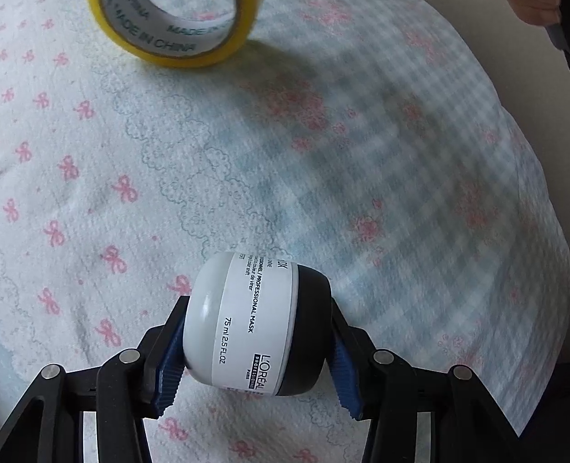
sensor-to-point (374, 255) distance (centimeters) = 14.8
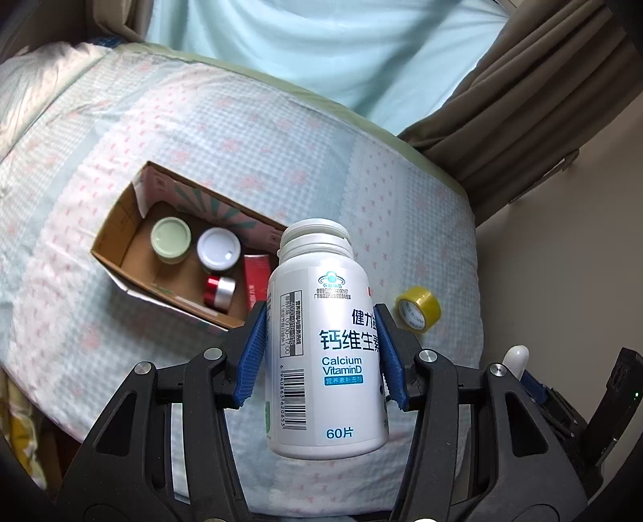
sensor-to-point (481, 206) distance (centimeters) = 85.7
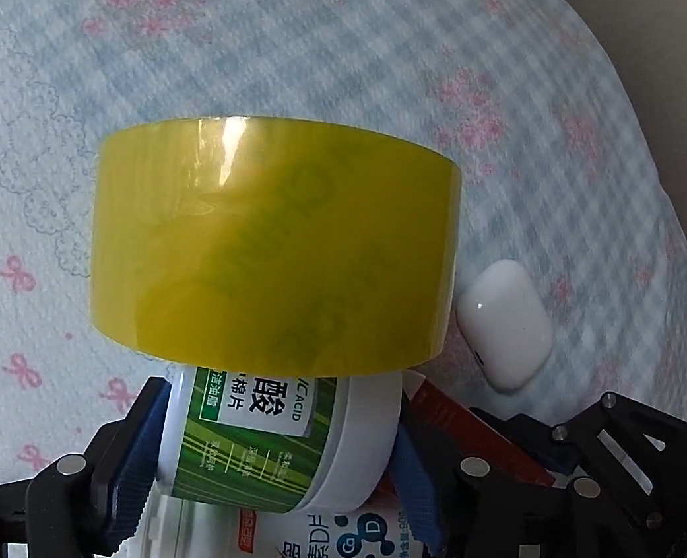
sensor-to-point (262, 273) distance (centimeters) = 6.3
